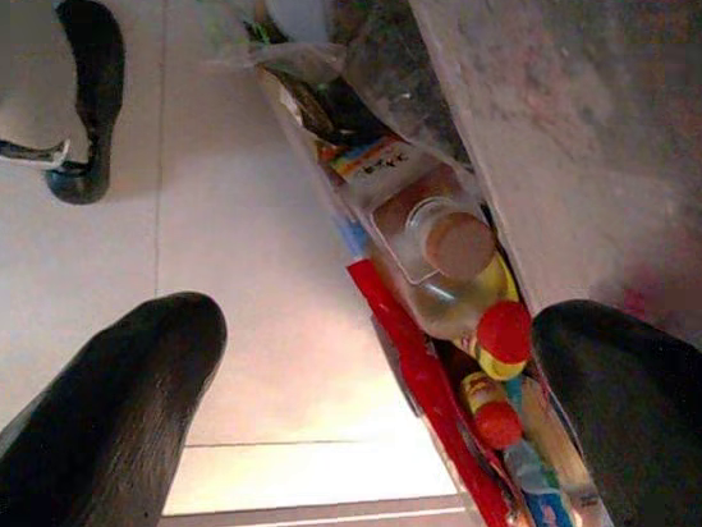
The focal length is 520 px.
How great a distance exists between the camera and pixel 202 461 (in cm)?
74.7

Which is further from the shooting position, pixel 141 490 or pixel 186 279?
pixel 186 279

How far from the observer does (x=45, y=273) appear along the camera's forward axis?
588 millimetres

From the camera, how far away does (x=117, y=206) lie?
57.9 centimetres

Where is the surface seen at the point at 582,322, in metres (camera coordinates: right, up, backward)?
(0.039, -0.010, -0.088)

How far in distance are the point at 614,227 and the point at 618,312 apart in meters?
0.02

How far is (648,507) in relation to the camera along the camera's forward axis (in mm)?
73

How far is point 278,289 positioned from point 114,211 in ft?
0.70

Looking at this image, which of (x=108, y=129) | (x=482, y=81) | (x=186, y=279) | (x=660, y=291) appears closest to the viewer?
(x=660, y=291)

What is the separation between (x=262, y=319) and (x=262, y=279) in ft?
0.19

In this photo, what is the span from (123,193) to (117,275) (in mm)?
100

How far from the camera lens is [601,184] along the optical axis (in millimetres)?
91

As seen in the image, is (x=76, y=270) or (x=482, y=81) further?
(x=76, y=270)

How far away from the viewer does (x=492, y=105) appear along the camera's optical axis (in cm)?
12.1

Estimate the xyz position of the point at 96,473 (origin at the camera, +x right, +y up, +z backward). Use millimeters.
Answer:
(-30, -25, -60)

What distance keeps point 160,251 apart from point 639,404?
59.8 centimetres

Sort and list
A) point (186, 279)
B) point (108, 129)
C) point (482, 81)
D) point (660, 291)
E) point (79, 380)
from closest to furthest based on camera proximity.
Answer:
point (79, 380)
point (660, 291)
point (482, 81)
point (108, 129)
point (186, 279)

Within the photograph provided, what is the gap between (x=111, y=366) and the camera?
0.221 feet

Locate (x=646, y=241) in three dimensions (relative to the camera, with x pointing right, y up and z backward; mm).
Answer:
(49, 4, -87)

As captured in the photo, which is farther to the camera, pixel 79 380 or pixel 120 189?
pixel 120 189

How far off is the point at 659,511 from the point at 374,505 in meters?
0.83

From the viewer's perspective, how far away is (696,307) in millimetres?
83

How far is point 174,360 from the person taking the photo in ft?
0.26
